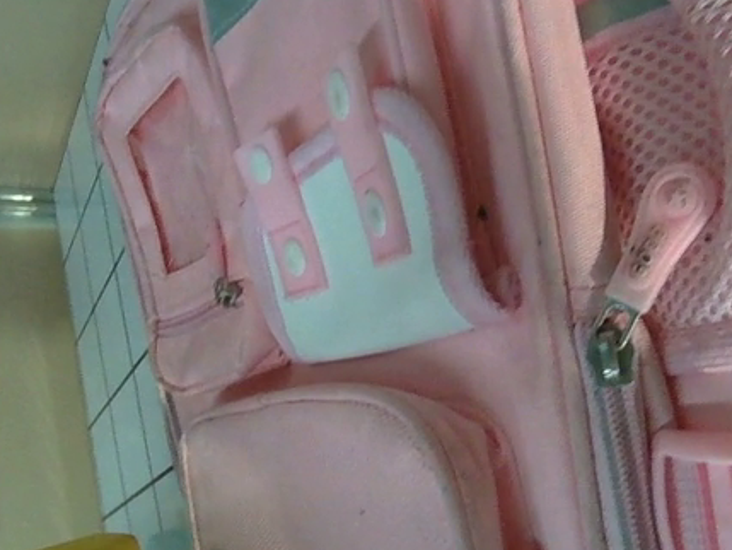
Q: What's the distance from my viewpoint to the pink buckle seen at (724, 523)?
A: 12 cm.
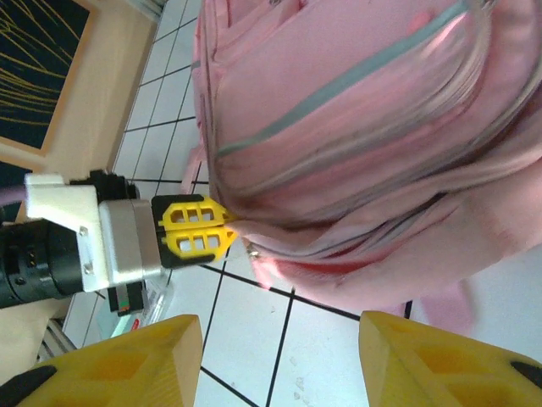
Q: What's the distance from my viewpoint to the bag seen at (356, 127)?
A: 22 cm.
